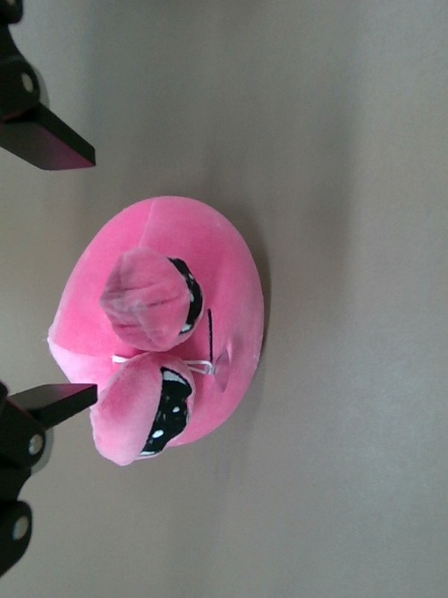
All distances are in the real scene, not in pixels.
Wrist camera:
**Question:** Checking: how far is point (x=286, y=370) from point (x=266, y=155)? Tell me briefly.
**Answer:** About 0.185 m apart.

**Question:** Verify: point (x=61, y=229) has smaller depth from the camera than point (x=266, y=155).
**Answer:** No

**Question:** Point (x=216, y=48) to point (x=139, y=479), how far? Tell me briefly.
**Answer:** Estimated: 0.409 m.

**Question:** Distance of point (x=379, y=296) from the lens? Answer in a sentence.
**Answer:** The depth is 0.304 m.

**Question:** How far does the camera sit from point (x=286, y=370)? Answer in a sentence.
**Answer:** I'd estimate 0.327 m.

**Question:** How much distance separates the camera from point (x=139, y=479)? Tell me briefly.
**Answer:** Maybe 0.374 m.

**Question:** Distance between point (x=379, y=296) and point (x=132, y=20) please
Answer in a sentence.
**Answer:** It's about 0.359 m.

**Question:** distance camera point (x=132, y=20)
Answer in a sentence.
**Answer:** It's about 0.392 m away.

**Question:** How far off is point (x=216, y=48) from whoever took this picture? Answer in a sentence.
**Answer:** The camera is 0.359 m from point (x=216, y=48).

